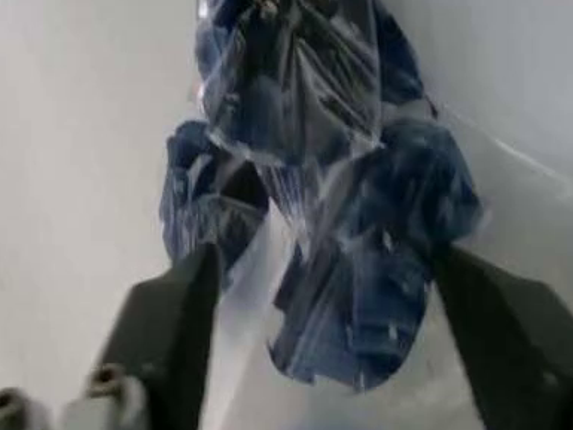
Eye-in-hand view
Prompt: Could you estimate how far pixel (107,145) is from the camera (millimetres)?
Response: 200 millimetres

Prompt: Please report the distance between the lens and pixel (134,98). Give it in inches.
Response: 7.2 inches

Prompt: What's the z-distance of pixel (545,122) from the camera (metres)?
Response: 0.110 metres

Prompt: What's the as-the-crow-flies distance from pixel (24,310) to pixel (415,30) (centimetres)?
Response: 26.9 centimetres

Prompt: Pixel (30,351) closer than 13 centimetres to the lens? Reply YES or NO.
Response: NO

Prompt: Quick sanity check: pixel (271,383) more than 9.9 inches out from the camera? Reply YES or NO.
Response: NO

